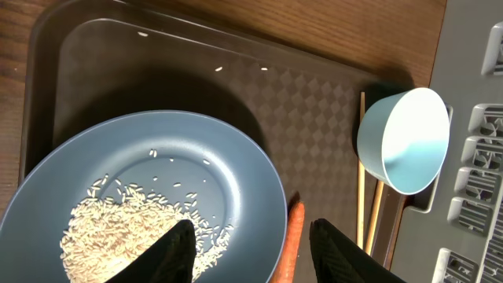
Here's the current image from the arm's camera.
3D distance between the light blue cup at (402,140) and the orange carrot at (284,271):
0.222 m
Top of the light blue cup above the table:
0.054 m
